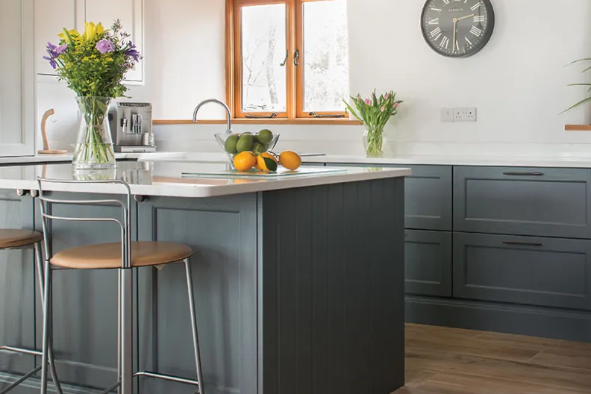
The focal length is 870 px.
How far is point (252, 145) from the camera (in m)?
3.34
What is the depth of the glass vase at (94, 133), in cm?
328.9
